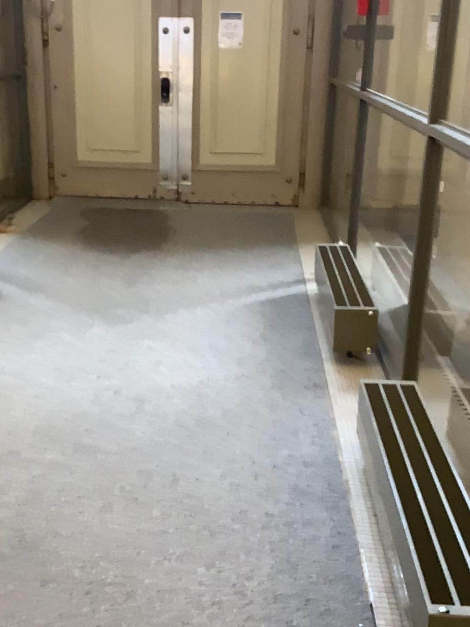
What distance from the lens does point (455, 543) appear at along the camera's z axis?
6.29 feet

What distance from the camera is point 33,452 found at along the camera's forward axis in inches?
110

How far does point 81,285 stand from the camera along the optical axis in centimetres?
461

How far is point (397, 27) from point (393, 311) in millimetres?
1869

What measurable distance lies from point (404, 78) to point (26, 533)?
10.5ft

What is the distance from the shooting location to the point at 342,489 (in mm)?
2663

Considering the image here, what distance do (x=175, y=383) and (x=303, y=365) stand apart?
0.63 metres

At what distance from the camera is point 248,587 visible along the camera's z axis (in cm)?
218

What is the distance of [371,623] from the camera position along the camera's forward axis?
2.08 metres

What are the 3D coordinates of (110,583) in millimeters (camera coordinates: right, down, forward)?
(-344, 742, 2164)

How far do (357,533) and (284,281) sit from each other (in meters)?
2.53

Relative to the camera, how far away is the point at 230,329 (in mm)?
4038

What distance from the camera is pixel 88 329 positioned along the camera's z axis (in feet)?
13.0

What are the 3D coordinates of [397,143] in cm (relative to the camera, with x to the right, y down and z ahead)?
(96, -100, 460)

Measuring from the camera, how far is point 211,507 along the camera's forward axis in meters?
2.54

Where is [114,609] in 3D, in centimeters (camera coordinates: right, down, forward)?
(-32, 78, 207)
